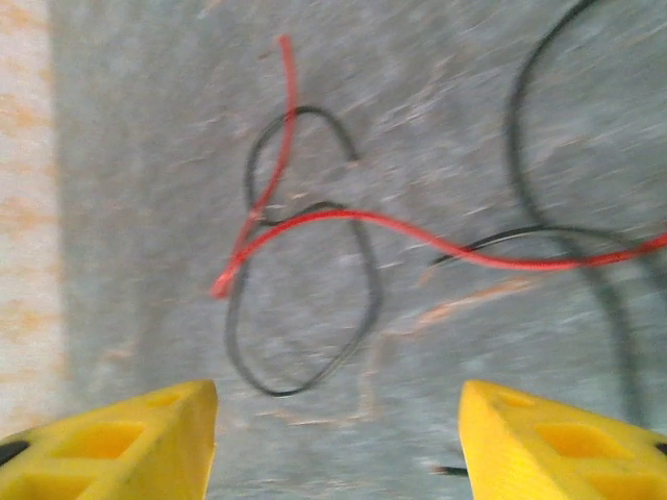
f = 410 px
I wonder if point (132, 322) is further away from the camera than point (371, 22). True or false?
Answer:
true
what is distance of point (587, 479) to the camera
In mm, please.
Answer:
~56 mm
depth from camera for point (503, 484)
In mm, please.
Answer:
~71 mm
Give me the depth of point (25, 423). In mm, please.
Answer:
~549 mm
distance camera point (523, 220)
In mm, please.
Answer:
~153 mm
What distance is point (422, 245) from the camera at, in mm?
Answer:
~181 mm
